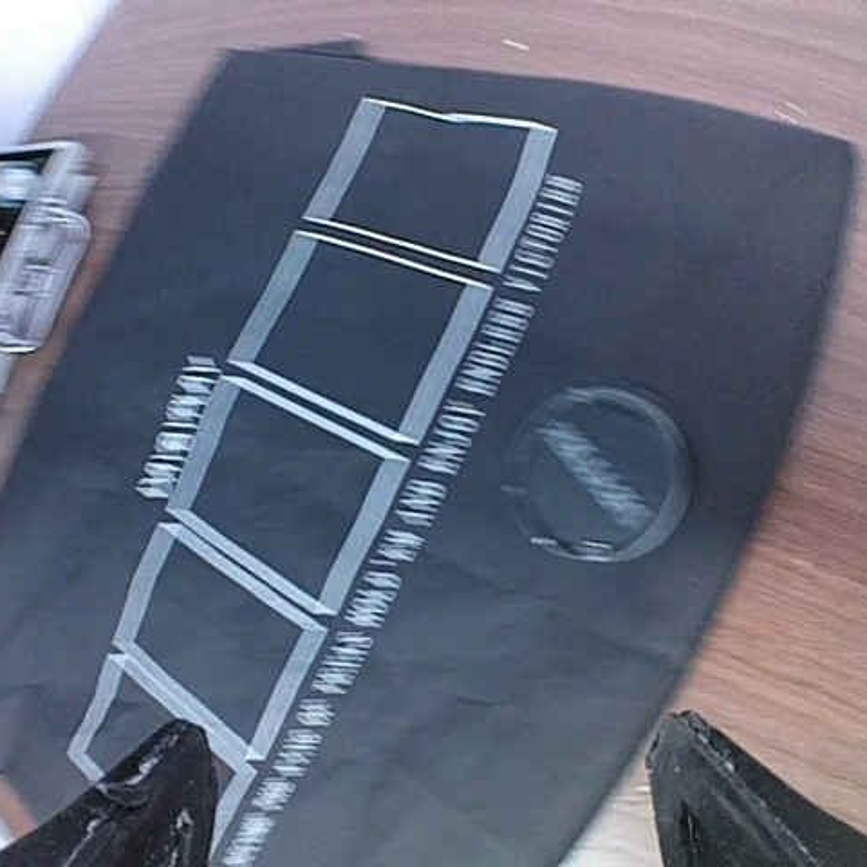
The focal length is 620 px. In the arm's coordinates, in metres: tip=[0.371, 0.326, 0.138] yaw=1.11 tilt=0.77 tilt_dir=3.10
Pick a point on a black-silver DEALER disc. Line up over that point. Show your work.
Black-silver DEALER disc: pixel (596, 486)
Going straight down, the gripper lands at: (556, 673)
Gap right in the image ≈ 0.018 m
Gap up in the image ≈ 0.063 m
Image right, in the arm's axes = (cos(yaw), sin(yaw)) = (cos(1.11), sin(1.11)) = (0.445, 0.896)
Image up, in the arm's axes = (-sin(yaw), cos(yaw)) = (-0.896, 0.445)
Move = gap right × image right + gap up × image up = 0.018 × (0.445, 0.896) + 0.063 × (-0.896, 0.445) = (-0.048, 0.044) m
Goal = tip + move = (0.371, 0.326) + (-0.048, 0.044) = (0.323, 0.370) m
Distance to move = √((-0.048)² + 0.044²) = 0.065 m
Lined up before the move (within 0.02 m)? 0.065 ≥ 0.02, so no
